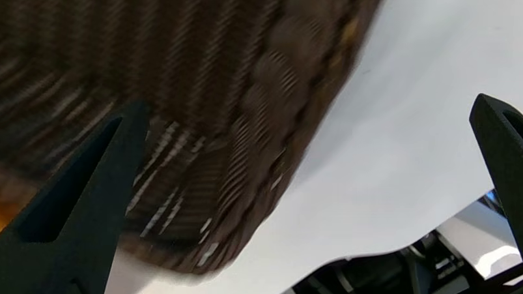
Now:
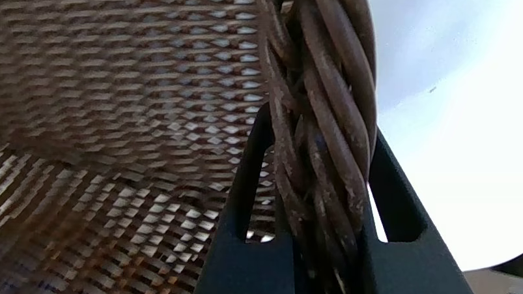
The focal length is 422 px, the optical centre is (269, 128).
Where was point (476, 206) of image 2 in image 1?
[372, 215]
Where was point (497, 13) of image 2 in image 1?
[411, 39]
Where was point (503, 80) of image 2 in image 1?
[408, 98]
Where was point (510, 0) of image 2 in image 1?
[421, 31]
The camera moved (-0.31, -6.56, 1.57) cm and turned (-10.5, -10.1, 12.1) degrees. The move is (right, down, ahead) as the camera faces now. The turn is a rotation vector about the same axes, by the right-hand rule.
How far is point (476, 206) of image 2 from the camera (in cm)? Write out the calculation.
Same point in image 1: (372, 215)
Lens distortion: small
Corrected for the turn = (372, 215) rotated by (10.5, 10.1, -12.1) degrees = (461, 107)
Shift in y = 107 - 206 = -99 px
Pixels from centre = 107 - 128 = -21 px
Depth = (focal length * move down - pixels from centre * move ahead) / shift = (422 * (-6.56) - (-21) * 1.57) / (-99) = (-2768.32 - (-32.97)) / (-99) = -2735.35 / (-99) = 27.6 cm
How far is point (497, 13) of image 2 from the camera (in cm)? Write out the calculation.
Same point in image 1: (411, 39)
Lens distortion: small
Corrected for the turn = (411, 39) rotated by (10.5, 10.1, -12.1) degrees = (478, -98)
Shift in y = -98 - 13 = -111 px
Pixels from centre = -98 - 128 = -226 px
Depth = (focal length * move down - pixels from centre * move ahead) / shift = (422 * (-6.56) - (-226) * 1.57) / (-111) = (-2768.32 - (-354.82)) / (-111) = -2413.5 / (-111) = 21.7 cm
